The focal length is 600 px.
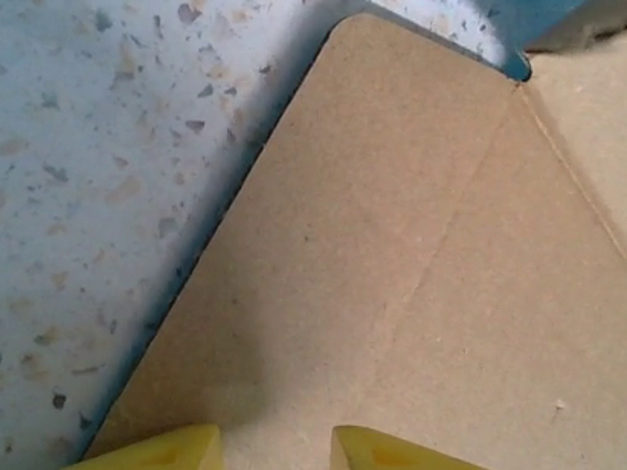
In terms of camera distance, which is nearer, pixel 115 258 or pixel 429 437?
pixel 115 258

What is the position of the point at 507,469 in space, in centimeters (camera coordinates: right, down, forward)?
(5.0, 6.0, 15.6)

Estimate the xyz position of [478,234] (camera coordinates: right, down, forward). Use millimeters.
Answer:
(36, 0, 134)

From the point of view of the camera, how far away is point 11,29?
70 mm

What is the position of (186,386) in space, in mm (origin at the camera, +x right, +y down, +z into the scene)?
(-20, 23, 91)

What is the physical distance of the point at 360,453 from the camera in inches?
3.10

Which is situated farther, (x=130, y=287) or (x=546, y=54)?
(x=546, y=54)

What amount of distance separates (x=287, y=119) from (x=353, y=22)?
2.2cm

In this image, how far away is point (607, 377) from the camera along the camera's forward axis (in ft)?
0.609

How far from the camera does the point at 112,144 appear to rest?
3.14 inches

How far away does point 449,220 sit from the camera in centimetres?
12.7

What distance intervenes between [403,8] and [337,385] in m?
0.072

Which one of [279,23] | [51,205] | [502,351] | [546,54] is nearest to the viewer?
[51,205]

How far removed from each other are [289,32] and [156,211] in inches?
1.46

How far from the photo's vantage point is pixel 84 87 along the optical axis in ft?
0.251

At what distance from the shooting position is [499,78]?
0.433 ft

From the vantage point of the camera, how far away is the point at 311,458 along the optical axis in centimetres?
11.0

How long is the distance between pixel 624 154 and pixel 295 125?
9.1 centimetres

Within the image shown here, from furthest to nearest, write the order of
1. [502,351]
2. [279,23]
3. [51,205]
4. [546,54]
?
[502,351] > [546,54] > [279,23] > [51,205]

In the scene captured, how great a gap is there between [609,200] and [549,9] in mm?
53

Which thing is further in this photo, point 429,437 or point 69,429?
point 429,437

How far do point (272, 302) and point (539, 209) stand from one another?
0.265 ft

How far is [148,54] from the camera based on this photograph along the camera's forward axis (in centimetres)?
8.2
